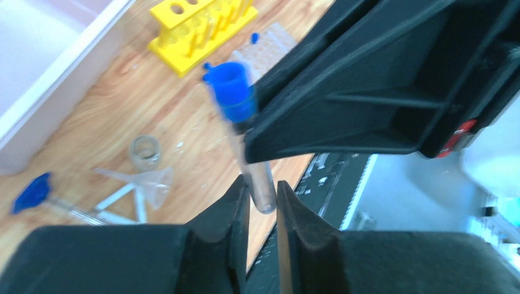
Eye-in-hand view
Query: If the camera may only move in a straight line, which of the blue cap at (226, 79) or the funnel is the longer trip to bump?
a: the blue cap
b: the funnel
Result: b: the funnel
Query: If someone viewed this photo upside down, would the blue cap at (226, 79) look lower than the funnel to them?
a: yes
b: no
Result: a: yes
Query: Right or left: which direction should I push the funnel to close its gap with the photo's centre line?
a: left
b: right
Result: b: right
